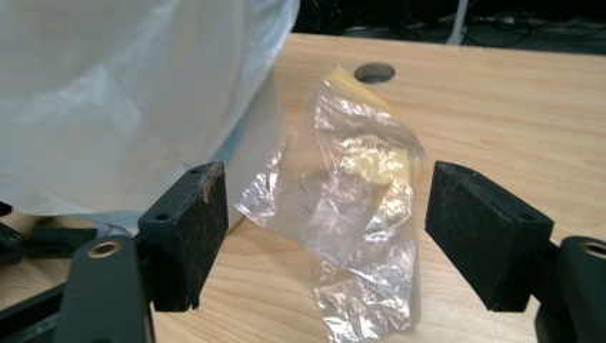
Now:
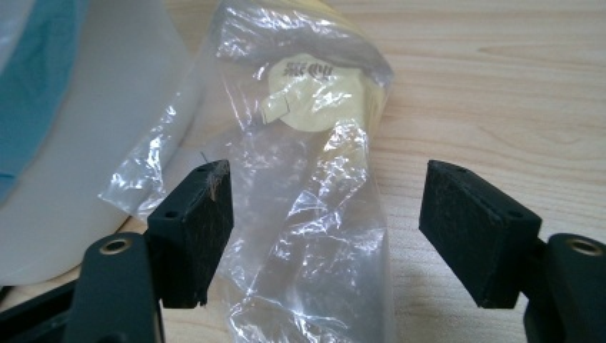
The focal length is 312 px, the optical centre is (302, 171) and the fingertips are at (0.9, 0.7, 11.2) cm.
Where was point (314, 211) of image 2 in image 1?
[380, 227]
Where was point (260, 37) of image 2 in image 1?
[342, 119]
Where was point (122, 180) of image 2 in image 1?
[249, 196]
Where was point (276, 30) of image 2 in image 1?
[352, 115]
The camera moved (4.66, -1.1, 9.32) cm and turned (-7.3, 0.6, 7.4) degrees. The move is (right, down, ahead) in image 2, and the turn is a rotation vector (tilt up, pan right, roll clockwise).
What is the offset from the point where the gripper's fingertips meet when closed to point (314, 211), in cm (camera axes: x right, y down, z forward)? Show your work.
In image 1: (380, 227)
Lens distortion: small
Without the rotation = (380, 227) rotated by (7.3, -0.6, -7.4) degrees = (380, 177)
Parallax in x = 380 - 314 = 66 px
Pixels from centre = 380 - 302 = 78 px
Depth = (focal length * move right - pixels from centre * move ahead) / parallax = (312 * 4.66 - 78 * 9.32) / 66 = (1453.92 - 726.96) / 66 = 726.96 / 66 = 11.0 cm
Right of the camera = (x - centre x) * depth / focal length = (314 - 302) * 11.0 / 312 = 0.4 cm
Down from the camera = (y - centre y) * depth / focal length = (211 - 171) * 11.0 / 312 = 1.4 cm
From the fingertips = (right, down, depth) - fingertips = (0.4, 1.4, 11.0) - (0.9, 0.7, 11.2) = (-0.5, 0.7, -0.2) cm
Is that point where the fingertips would close? yes
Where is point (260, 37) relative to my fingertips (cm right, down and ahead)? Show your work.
In image 1: (342, 119)
Lens distortion: small
Without the rotation = (342, 119) rotated by (7.3, -0.6, -7.4) degrees = (330, 73)
Parallax in x = 330 - 260 = 70 px
Pixels from centre = 330 - 302 = 28 px
Depth = (focal length * move right - pixels from centre * move ahead) / parallax = (312 * 4.66 - 28 * 9.32) / 70 = (1453.92 - 260.96) / 70 = 1192.96 / 70 = 17.0 cm
Right of the camera = (x - centre x) * depth / focal length = (260 - 302) * 17.0 / 312 = -2.3 cm
Down from the camera = (y - centre y) * depth / focal length = (37 - 171) * 17.0 / 312 = -7.3 cm
From the fingertips = (right, down, depth) - fingertips = (-2.3, -7.3, 17.0) - (0.9, 0.7, 11.2) = (-3.2, -8.0, 5.8) cm
Is that point where the fingertips would close? no
